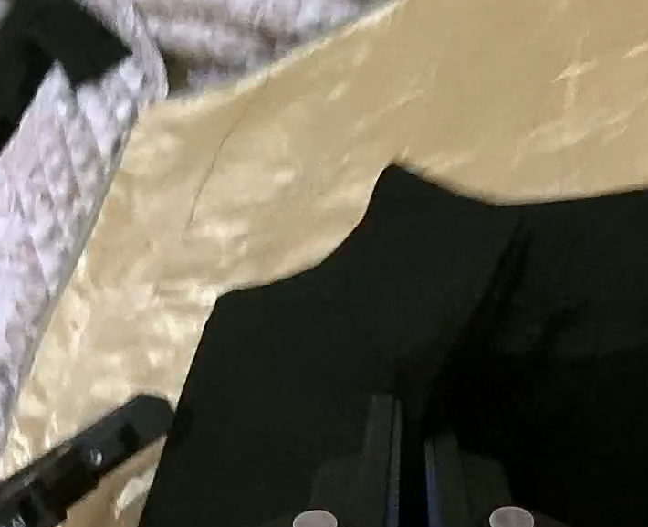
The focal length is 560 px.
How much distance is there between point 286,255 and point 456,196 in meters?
0.126

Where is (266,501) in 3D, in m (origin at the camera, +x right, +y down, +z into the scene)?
(-0.021, 0.078, 0.174)

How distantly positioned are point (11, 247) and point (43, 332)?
91 mm

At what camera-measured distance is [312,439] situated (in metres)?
0.176

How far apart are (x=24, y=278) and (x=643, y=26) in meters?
0.534

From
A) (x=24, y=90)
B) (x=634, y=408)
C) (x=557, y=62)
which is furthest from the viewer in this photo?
(x=24, y=90)

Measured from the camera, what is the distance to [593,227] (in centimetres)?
14.0

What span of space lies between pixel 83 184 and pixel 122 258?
128 mm

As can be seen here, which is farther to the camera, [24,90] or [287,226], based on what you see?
[24,90]

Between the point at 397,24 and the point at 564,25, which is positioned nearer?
the point at 564,25

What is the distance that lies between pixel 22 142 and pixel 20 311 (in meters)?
0.191

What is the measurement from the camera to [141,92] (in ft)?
1.995

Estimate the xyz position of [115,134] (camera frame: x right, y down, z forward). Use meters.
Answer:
(-0.232, -0.139, 0.577)

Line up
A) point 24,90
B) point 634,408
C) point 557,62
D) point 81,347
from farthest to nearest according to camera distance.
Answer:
1. point 24,90
2. point 81,347
3. point 557,62
4. point 634,408

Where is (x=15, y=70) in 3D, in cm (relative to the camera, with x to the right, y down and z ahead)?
(-38.8, -23.2, 58.8)

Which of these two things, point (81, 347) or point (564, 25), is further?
point (81, 347)

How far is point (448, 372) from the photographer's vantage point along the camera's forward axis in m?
0.150

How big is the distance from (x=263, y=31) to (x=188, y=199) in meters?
0.192

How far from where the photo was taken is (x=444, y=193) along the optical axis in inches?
7.51

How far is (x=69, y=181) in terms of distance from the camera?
0.541m

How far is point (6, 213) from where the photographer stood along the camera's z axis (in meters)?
0.511

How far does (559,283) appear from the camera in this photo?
14.0 cm

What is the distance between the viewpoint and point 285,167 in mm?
384
